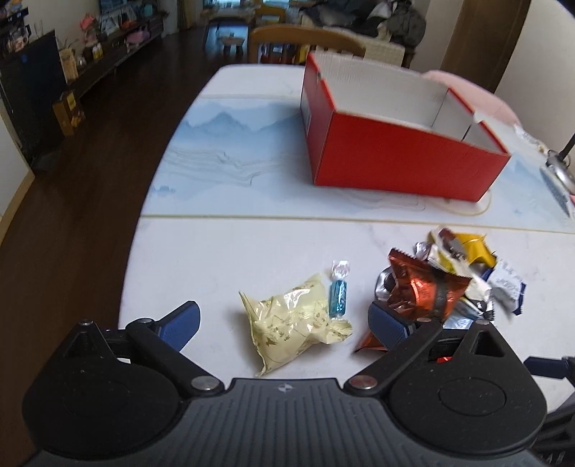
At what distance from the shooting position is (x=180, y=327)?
11.1cm

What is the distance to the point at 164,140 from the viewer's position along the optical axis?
1.50 m

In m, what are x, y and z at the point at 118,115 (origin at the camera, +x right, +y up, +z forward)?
(-1.300, 0.973, 1.655)

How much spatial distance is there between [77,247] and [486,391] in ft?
4.74

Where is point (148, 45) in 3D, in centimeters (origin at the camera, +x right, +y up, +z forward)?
(-197.4, 282.1, 277.3)

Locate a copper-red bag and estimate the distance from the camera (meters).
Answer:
[421,291], 0.185 meters

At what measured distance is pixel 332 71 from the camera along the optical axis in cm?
37.6

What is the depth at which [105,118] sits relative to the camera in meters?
1.64

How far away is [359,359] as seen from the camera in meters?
0.21

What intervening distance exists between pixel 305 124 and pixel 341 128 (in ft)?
0.48

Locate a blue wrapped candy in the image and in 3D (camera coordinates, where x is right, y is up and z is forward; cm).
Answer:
[339, 295], at (5.0, -5.0, 23.7)

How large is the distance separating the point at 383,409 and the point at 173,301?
0.22 metres

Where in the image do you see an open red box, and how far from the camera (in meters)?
(406, 155), 0.274 meters

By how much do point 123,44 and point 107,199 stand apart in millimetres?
2425

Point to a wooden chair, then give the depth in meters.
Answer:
(306, 40), 0.808 meters

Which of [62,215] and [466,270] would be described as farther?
[62,215]

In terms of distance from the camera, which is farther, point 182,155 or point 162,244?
point 182,155

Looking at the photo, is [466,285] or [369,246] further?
[369,246]

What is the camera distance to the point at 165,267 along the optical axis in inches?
9.64

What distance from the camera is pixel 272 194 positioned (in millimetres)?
310

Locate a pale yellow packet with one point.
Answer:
(291, 323)

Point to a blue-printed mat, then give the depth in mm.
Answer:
(234, 151), 349 mm

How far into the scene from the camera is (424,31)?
4.592 ft
